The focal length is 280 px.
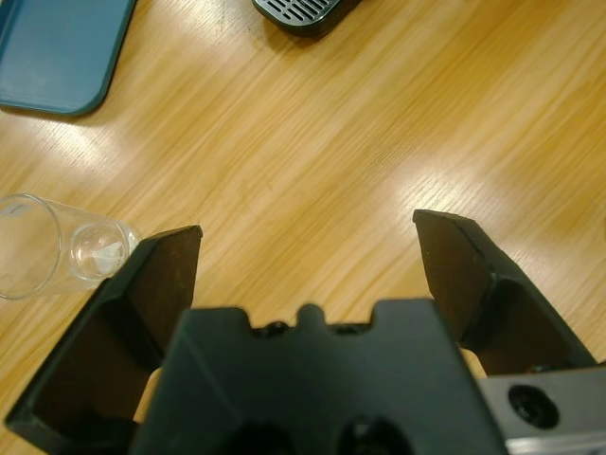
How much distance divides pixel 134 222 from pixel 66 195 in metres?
0.079

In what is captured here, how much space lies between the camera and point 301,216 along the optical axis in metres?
0.254

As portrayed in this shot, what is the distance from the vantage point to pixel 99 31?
28.1cm

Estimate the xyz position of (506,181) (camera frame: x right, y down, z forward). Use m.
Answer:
(0.170, -0.055, 0.242)

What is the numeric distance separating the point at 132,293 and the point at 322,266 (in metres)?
0.184

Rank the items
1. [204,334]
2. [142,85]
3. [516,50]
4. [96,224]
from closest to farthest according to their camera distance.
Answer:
[204,334] < [96,224] < [516,50] < [142,85]

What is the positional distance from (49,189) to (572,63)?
20.09 inches

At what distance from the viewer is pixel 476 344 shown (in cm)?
8.4

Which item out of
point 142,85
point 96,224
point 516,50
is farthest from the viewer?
point 142,85

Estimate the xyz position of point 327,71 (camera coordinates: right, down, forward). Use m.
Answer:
(0.017, -0.162, 0.261)

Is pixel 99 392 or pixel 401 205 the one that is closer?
pixel 99 392

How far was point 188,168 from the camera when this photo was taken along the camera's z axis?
0.266 meters

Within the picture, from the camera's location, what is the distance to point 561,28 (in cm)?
24.7

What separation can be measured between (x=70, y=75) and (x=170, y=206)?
0.178 meters

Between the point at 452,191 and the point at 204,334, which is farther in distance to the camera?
the point at 452,191

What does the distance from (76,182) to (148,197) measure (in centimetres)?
7.9

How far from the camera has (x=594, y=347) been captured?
0.227 m

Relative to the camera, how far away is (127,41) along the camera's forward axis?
28.1cm

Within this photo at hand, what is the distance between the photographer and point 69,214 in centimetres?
20.1

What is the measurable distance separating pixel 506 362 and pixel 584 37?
1.139ft

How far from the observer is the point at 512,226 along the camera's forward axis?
239 millimetres

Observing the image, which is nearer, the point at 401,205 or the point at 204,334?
the point at 204,334

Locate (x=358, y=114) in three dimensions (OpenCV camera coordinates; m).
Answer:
(0.045, -0.120, 0.256)
